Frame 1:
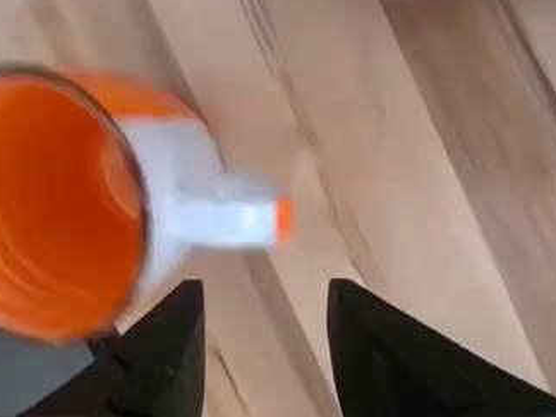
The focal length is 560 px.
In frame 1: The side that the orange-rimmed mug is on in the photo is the left.
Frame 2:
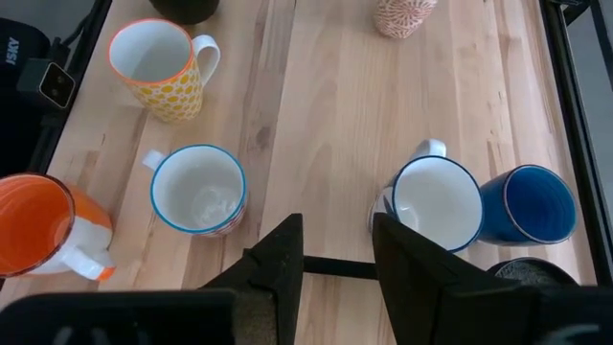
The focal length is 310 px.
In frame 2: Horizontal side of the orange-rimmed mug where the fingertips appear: right
